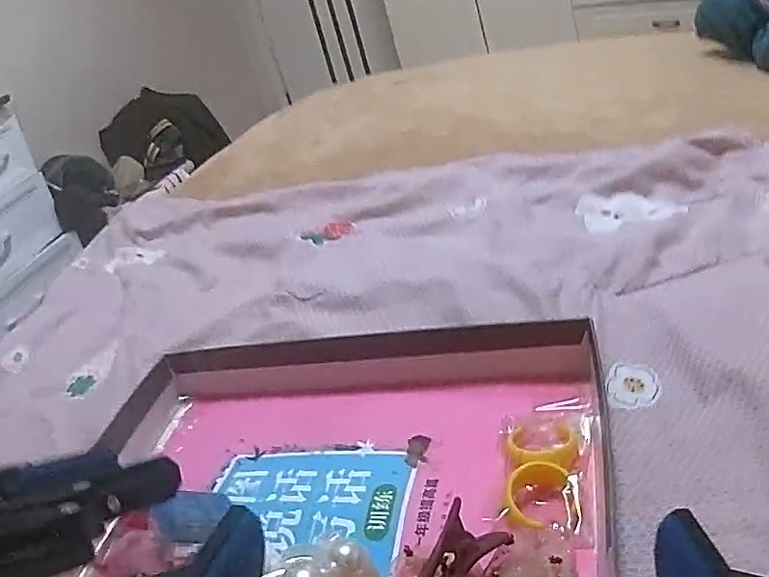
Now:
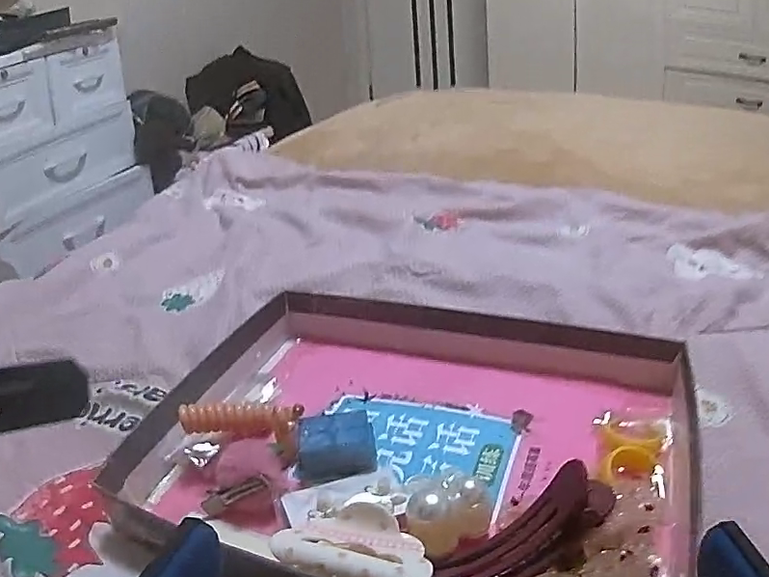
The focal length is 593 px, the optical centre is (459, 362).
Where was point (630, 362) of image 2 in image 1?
[534, 352]
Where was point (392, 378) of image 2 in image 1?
[281, 427]
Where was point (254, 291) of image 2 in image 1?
[146, 358]
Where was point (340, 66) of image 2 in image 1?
[250, 81]
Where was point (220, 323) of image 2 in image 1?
[113, 402]
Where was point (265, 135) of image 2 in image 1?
[185, 170]
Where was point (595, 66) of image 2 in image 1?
[501, 22]
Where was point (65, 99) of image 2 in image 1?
out of view
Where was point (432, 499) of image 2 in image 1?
[303, 576]
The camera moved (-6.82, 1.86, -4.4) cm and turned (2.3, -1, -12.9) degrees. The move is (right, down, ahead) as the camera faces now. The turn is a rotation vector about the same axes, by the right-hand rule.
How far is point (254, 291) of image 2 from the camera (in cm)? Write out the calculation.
Same point in image 1: (146, 358)
Lens distortion: too large to triangulate
Estimated depth ~ 50.1 cm
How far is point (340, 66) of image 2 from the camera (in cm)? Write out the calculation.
Same point in image 1: (250, 81)
Lens distortion: too large to triangulate
Estimated depth ~ 313.9 cm
